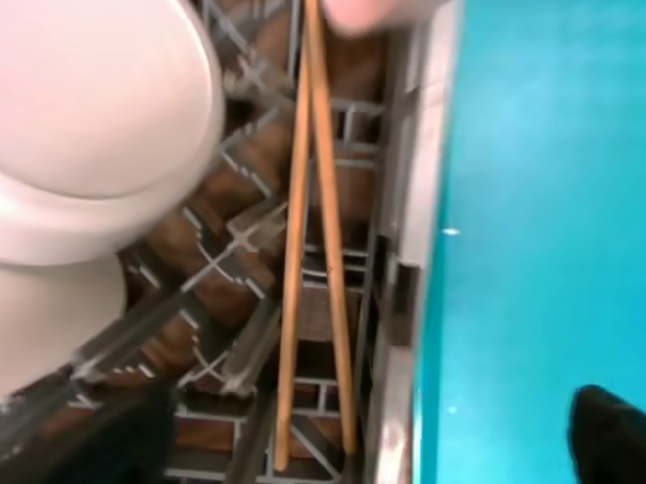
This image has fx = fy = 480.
Give me the depth of the point at [465, 467]. I need it in cm.

28.1

Need the farther of the point at [110, 471] and the point at [534, 306] from the camera.

point at [534, 306]

The point at [451, 140]: more than 10 cm from the lens or not? Return a boolean.

true

Figure out whether the point at [115, 45] or the point at [534, 162] is nearer the camera.

point at [115, 45]

Work out how far the point at [451, 140] is from the point at [576, 37]. I need it in cm.

8.4

Is the point at [576, 37] out past 38 cm from the camera? Return a boolean.

false

